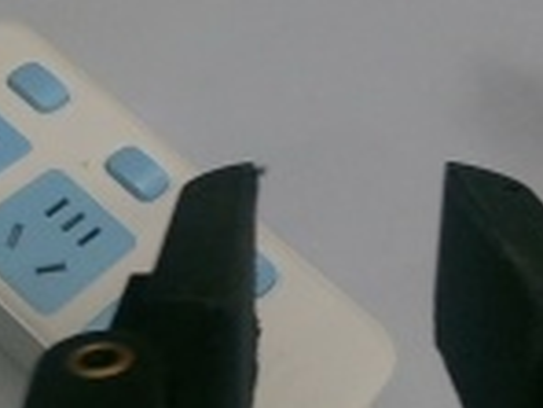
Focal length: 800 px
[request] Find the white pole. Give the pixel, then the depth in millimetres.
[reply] I can't find the white pole in this picture.
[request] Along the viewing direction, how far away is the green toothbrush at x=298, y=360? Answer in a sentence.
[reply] This image doesn't seem to have a green toothbrush in it.
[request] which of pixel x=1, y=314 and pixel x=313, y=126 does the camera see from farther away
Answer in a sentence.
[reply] Pixel x=313, y=126 lies farther out.
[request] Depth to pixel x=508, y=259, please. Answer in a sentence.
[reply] It's about 83 millimeters away.
